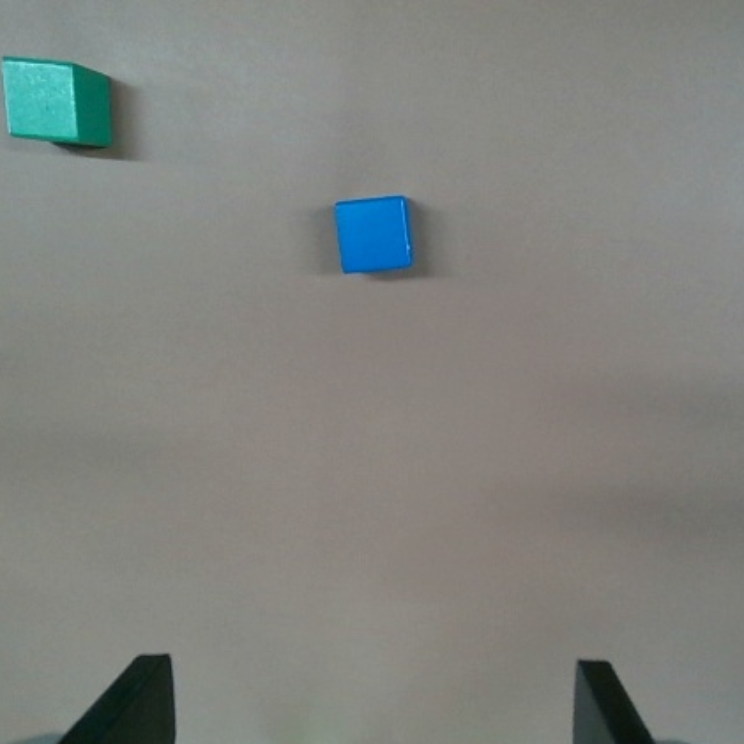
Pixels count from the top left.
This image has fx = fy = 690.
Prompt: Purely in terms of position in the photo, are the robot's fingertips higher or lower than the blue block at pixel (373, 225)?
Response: lower

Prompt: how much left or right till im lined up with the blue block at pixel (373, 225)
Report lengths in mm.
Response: 23 millimeters left

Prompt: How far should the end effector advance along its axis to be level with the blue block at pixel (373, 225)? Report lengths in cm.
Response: 33.6 centimeters

